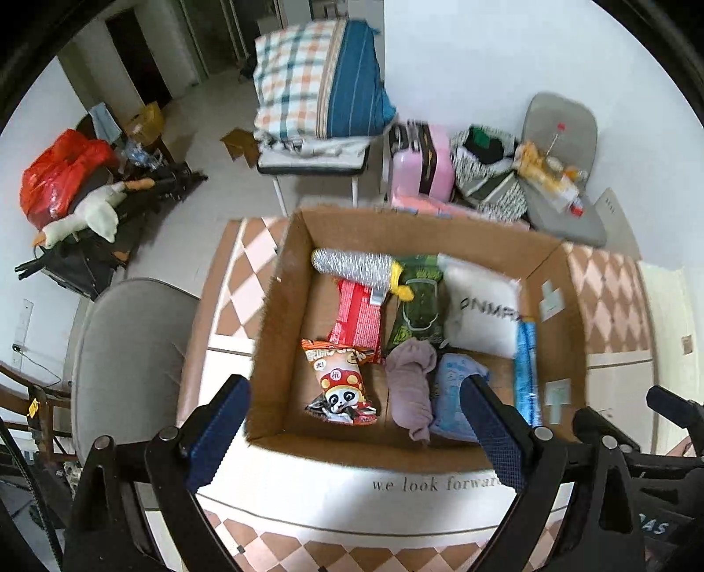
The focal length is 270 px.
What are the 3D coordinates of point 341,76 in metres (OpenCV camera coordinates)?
(-0.043, -0.746, 0.680)

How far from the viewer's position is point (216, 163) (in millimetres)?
1531

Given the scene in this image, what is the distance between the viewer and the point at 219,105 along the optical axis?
196.5cm

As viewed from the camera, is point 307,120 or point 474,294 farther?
point 307,120

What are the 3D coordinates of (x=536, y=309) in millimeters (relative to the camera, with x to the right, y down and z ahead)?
(245, 15, 304)

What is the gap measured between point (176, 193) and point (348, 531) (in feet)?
5.844

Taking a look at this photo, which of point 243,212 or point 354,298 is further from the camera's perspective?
point 243,212

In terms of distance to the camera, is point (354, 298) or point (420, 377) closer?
point (420, 377)

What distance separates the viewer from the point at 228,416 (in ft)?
0.282

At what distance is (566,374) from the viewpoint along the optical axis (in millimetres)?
221

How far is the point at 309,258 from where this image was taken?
330 millimetres

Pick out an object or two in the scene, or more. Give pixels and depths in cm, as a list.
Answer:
- grey chair (127, 353): 27.2 cm
- mauve cloth (411, 388): 26.0 cm
- plaid pillow (317, 83): 69.1 cm
- panda snack bag (340, 382): 25.8 cm
- open cardboard box (282, 282): 26.6 cm
- white pillow pack (485, 317): 26.2 cm

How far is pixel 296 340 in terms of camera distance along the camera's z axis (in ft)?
1.022

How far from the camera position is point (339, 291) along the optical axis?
313 mm

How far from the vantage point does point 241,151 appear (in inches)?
57.14

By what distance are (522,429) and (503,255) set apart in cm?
28.3

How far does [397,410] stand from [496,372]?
0.458 feet

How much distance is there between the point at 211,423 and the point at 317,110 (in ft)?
3.135
